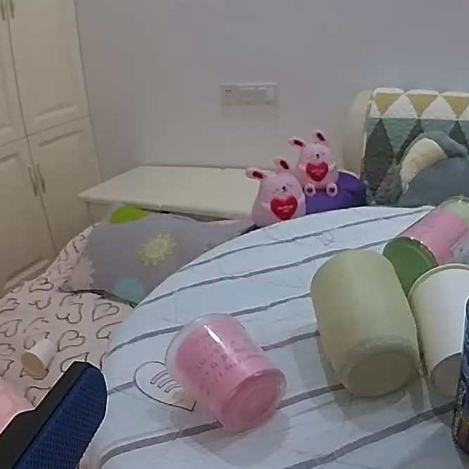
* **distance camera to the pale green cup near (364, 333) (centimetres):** 29.1
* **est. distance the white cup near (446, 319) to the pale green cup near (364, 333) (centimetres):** 6.4
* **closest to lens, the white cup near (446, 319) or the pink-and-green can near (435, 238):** white cup
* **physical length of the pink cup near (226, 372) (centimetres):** 8.8
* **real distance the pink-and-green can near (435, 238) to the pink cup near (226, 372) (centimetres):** 24.3
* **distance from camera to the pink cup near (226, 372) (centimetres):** 27.2
